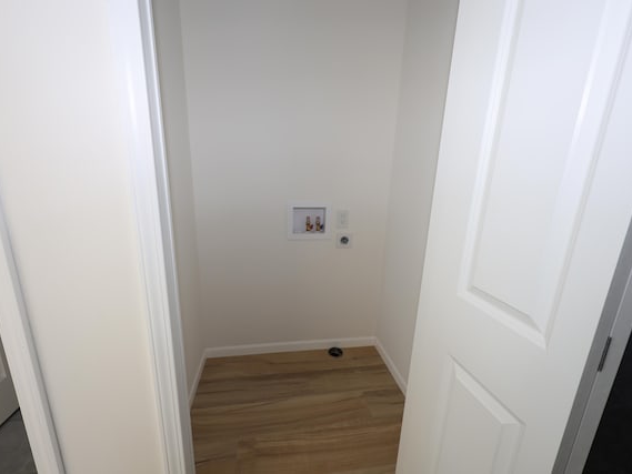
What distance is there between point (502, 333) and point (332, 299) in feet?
5.36

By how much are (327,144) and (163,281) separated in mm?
1524

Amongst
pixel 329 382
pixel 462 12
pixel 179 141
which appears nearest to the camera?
pixel 462 12

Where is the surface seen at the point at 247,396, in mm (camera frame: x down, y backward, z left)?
(1035, -1920, 446)

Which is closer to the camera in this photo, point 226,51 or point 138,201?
point 138,201

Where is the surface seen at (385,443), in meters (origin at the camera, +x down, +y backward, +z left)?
(1.14, -1.64, -0.38)

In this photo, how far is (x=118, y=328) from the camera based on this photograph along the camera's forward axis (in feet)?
2.66

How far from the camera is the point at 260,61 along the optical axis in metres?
1.81

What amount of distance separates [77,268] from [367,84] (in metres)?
1.87

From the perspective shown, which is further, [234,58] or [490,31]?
[234,58]

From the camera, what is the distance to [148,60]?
0.66 m

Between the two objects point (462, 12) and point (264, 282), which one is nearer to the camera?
point (462, 12)

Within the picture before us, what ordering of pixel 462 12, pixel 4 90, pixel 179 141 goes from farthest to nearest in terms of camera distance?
pixel 179 141 > pixel 462 12 > pixel 4 90

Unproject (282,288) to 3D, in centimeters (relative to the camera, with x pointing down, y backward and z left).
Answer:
(38, -223, 25)

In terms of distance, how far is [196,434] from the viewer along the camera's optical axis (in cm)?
164

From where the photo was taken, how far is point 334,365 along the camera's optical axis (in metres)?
2.23

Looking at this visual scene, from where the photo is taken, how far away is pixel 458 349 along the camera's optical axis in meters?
0.88

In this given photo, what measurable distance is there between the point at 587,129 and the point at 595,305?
33 centimetres

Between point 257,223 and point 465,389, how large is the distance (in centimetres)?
157

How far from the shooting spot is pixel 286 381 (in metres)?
2.06

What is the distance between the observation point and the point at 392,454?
5.16 feet

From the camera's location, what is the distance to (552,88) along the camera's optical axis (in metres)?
0.61

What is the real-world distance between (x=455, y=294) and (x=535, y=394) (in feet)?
0.96
